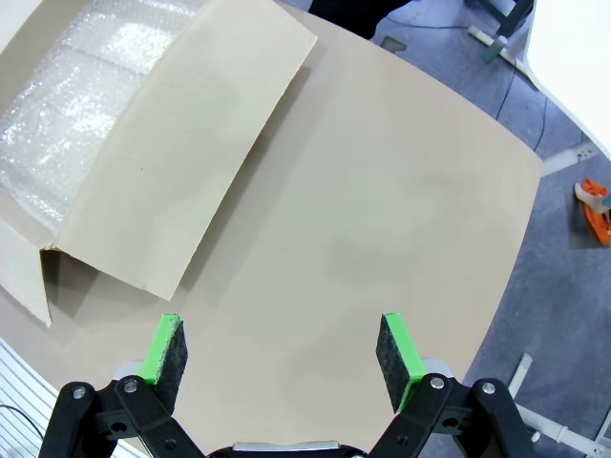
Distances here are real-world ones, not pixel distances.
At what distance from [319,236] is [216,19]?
25.5cm

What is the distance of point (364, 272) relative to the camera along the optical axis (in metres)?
0.375

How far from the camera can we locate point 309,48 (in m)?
0.359

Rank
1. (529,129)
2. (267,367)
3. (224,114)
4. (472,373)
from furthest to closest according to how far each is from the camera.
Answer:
(529,129) > (472,373) > (267,367) > (224,114)

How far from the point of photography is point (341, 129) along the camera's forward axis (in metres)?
0.392

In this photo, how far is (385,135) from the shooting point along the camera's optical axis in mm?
396

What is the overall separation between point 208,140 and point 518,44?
1818mm

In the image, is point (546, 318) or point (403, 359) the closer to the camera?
point (403, 359)

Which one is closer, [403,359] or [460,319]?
[403,359]

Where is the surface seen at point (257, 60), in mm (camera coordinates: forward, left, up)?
(327, 51, 183)

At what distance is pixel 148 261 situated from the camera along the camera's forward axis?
311 mm

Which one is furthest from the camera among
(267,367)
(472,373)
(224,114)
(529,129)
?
(529,129)

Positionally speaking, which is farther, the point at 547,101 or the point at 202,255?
the point at 547,101

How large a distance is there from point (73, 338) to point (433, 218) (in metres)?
0.457

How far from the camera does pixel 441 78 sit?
143.5cm

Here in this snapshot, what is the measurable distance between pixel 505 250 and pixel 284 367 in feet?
1.022

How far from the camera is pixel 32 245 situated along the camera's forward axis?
0.819ft

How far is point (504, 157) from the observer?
1.353ft

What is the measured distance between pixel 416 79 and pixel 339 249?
0.251 meters

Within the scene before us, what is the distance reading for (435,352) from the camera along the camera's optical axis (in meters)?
0.373

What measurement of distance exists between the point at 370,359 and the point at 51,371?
396mm

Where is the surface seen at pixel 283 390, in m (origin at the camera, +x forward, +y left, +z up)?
(0.352, 0.025, -0.170)

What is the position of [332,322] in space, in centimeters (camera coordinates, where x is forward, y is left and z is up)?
(36.6, -2.9, -9.4)
